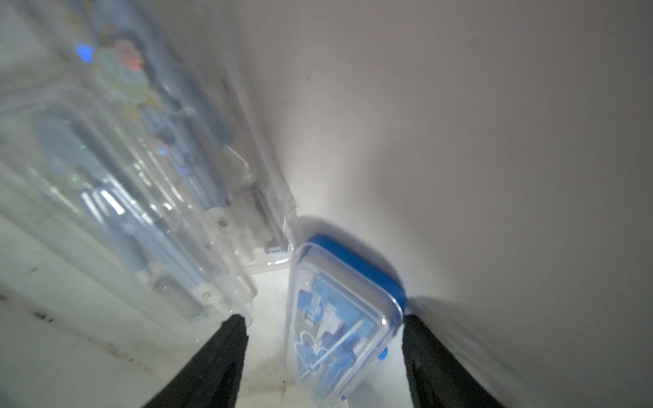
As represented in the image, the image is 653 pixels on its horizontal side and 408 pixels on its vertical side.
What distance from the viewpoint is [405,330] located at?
9.2 centimetres

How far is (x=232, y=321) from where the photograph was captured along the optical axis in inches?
3.44

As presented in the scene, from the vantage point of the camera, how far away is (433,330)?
10.1 cm

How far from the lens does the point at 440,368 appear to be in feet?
0.22

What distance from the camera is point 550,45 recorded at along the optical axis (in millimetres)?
41

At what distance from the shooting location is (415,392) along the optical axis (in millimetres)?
83

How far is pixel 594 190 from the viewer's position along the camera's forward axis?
4.7cm

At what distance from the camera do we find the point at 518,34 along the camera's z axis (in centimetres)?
4.2
